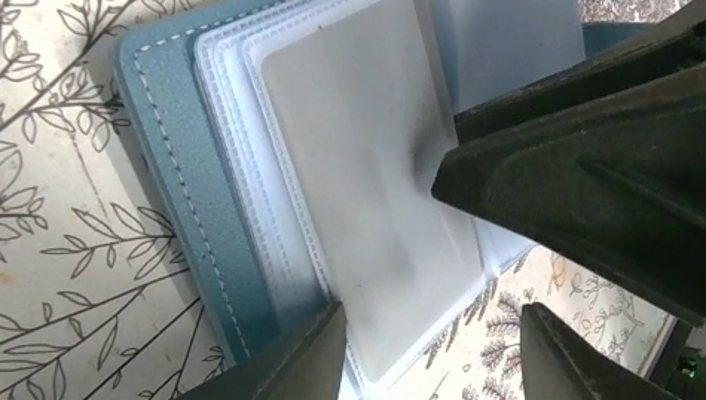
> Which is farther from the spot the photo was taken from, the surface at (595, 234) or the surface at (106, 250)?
surface at (595, 234)
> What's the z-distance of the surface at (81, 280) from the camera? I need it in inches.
4.5
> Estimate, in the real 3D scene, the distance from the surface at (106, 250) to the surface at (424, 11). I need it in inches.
3.4
